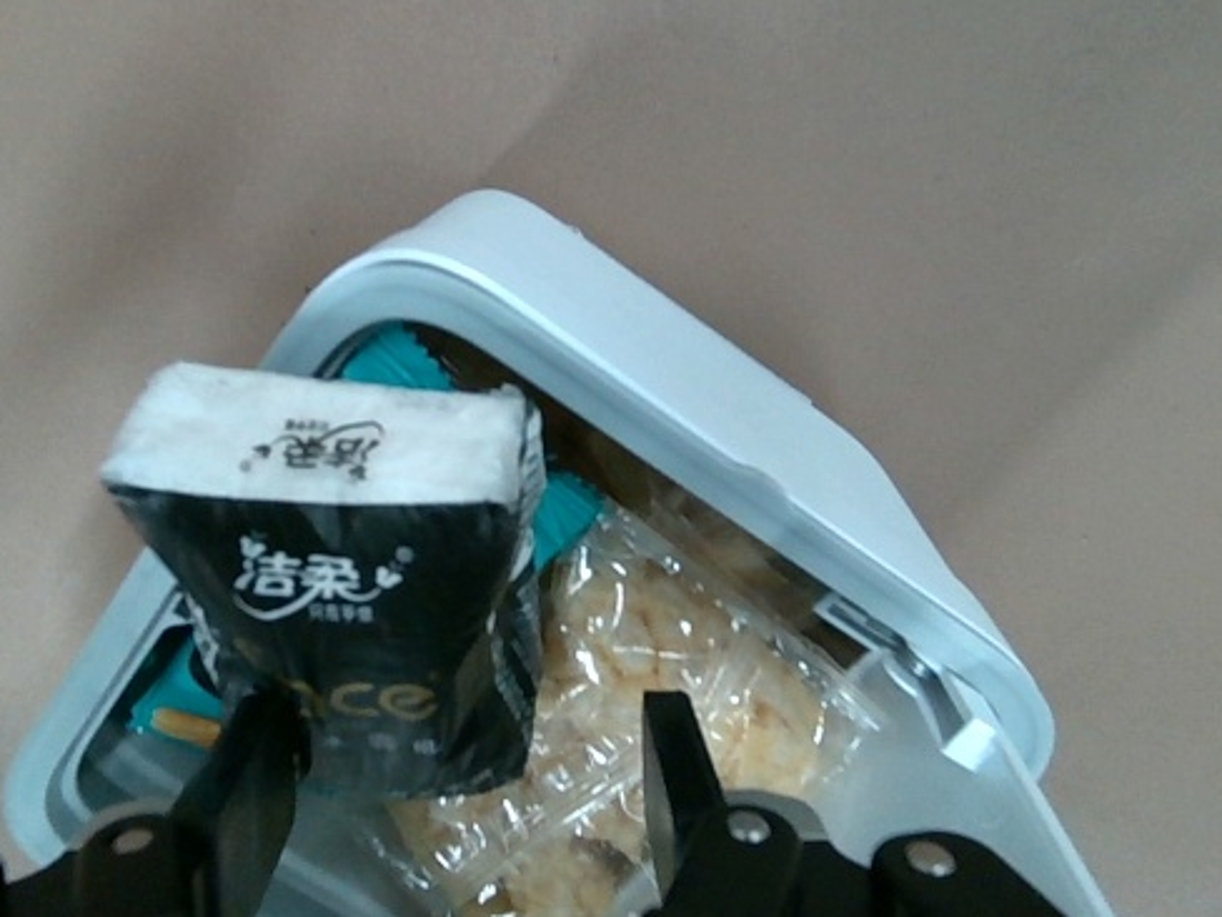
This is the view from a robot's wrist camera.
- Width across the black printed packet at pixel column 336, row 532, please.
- 5.4 centimeters
